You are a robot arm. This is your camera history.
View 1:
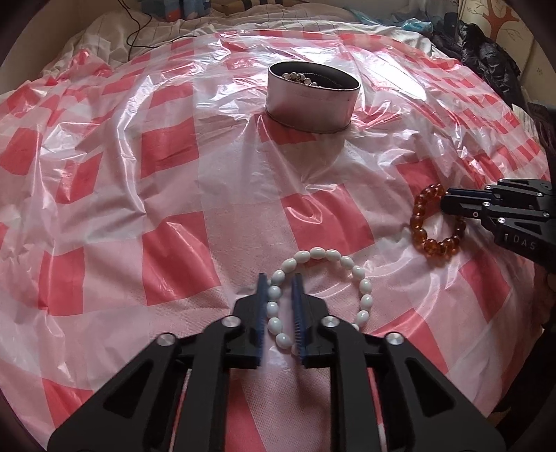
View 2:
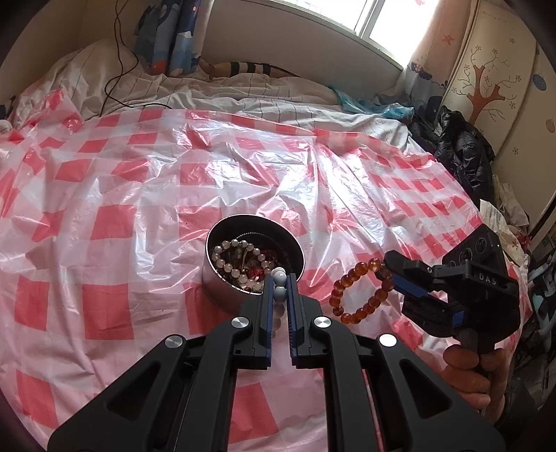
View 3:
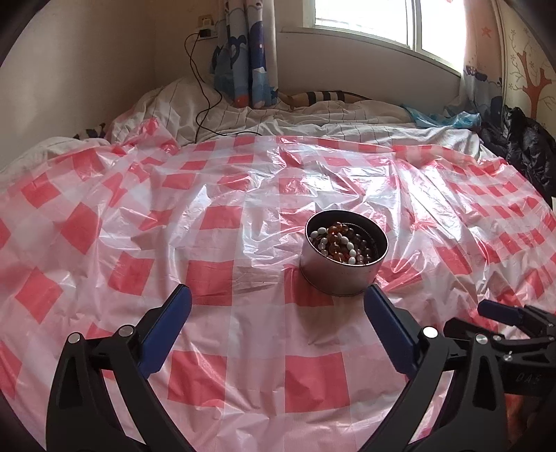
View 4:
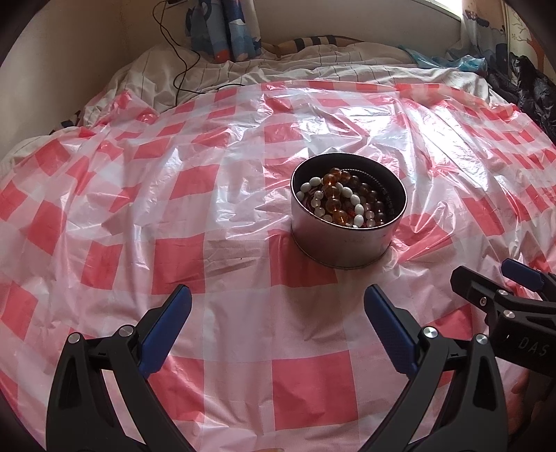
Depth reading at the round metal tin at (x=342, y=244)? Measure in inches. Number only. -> 5.8
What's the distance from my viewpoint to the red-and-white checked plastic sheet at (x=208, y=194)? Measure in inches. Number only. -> 8.6
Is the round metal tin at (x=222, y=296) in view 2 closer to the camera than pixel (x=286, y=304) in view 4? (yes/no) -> No
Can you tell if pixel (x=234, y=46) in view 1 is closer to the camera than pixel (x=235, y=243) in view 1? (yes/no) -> No
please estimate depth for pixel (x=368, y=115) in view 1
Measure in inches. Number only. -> 8.3
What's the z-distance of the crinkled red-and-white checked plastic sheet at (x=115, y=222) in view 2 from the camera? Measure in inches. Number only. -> 7.9
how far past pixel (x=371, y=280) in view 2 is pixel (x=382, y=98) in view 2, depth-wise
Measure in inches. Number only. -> 30.0
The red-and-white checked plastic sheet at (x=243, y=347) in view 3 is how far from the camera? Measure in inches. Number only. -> 6.9
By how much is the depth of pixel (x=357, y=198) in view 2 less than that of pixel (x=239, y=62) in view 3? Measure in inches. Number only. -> 9.1
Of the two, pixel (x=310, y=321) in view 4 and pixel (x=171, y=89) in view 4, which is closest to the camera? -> pixel (x=310, y=321) in view 4
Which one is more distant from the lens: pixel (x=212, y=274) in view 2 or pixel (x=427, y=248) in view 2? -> pixel (x=427, y=248) in view 2
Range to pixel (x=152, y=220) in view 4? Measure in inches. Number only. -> 8.0
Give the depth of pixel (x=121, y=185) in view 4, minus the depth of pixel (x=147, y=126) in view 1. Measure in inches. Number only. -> 3.5
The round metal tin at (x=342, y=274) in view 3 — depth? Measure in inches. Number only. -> 7.9
